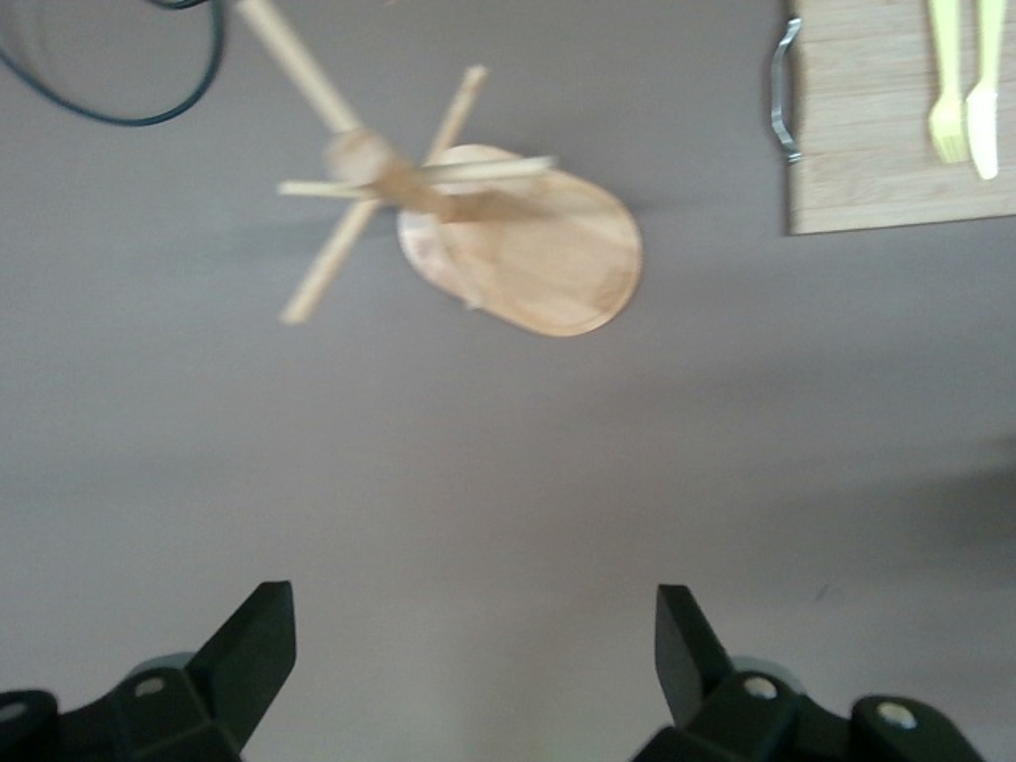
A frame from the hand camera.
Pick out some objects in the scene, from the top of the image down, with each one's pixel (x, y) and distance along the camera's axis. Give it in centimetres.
- wooden tray: [867, 86], 51.0 cm
- yellow knife: [981, 102], 50.8 cm
- yellow fork: [946, 123], 51.0 cm
- wooden mug tree: [535, 246], 54.6 cm
- wooden tray: [556, 253], 54.7 cm

